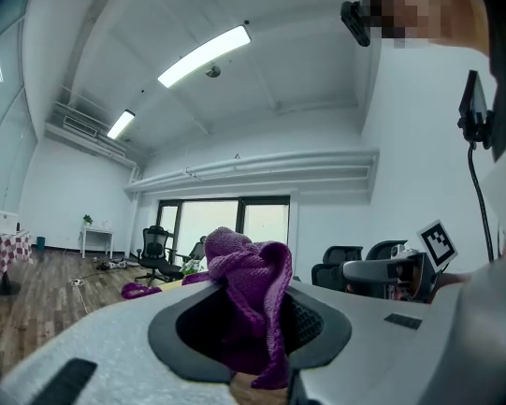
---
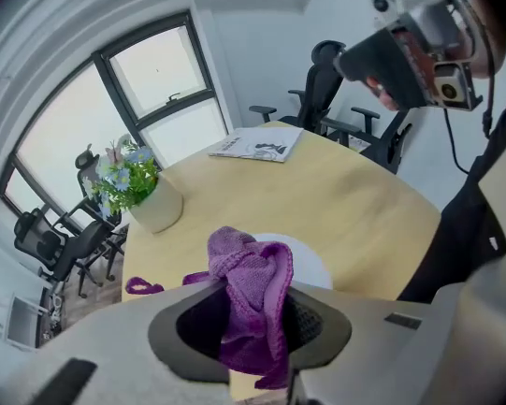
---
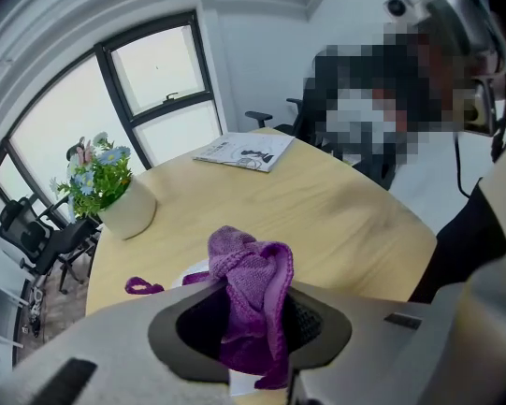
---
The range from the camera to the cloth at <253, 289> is 0.07 m.
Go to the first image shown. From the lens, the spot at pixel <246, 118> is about 2.40 m away.
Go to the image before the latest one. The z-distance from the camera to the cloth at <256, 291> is 0.07 m.
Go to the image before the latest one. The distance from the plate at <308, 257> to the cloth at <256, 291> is 0.11 m.
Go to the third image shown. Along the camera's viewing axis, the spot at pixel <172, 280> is 0.16 m out.
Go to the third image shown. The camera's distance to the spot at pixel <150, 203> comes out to 0.24 m.
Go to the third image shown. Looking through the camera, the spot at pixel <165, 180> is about 0.35 m away.
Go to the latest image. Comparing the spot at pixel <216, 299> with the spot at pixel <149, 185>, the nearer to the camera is the spot at pixel <216, 299>.
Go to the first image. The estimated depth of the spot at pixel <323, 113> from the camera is 1.88 m.
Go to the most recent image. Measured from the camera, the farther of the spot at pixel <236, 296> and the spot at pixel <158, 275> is the spot at pixel <158, 275>.
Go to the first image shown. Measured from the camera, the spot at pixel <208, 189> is 2.51 m away.
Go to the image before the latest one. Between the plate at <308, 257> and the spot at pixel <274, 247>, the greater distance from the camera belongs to the plate at <308, 257>.
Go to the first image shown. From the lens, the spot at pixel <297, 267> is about 1.67 m away.
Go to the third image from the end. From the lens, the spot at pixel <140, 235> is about 3.12 m away.
